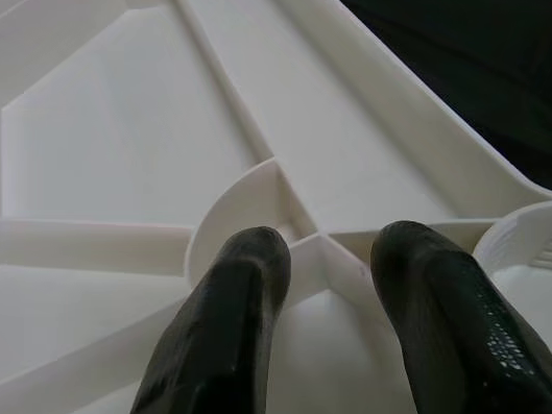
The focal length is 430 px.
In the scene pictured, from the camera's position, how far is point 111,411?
110 millimetres

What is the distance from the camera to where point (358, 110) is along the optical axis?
6.60 inches

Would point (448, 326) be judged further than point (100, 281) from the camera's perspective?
No

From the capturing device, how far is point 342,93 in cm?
17.5

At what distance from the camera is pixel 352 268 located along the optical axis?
110 mm

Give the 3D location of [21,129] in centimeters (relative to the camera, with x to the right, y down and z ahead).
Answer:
(-11.5, -3.5, 19.8)

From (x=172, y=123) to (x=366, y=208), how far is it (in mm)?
95

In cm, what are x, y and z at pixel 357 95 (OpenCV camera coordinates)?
(3.3, -4.5, 17.2)

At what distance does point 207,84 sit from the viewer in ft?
0.65

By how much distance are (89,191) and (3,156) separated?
0.06 m

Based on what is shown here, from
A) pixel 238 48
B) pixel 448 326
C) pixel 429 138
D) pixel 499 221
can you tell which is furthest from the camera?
pixel 238 48

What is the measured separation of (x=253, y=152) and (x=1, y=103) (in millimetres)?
134

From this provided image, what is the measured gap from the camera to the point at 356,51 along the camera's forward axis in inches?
6.81

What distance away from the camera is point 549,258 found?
10.9 cm

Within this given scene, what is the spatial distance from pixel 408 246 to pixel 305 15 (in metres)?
0.15

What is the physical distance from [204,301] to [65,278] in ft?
0.32

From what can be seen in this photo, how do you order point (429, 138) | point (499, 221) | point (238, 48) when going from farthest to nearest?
point (238, 48) > point (429, 138) > point (499, 221)

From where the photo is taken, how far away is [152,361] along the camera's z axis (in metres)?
0.06

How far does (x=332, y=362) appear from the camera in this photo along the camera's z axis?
10.9 centimetres

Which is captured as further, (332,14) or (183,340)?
(332,14)

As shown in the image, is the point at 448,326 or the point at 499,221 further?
the point at 499,221

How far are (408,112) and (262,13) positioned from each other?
0.10m

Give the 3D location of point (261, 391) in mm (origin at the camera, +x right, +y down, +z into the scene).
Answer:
(-2, 28, 64)
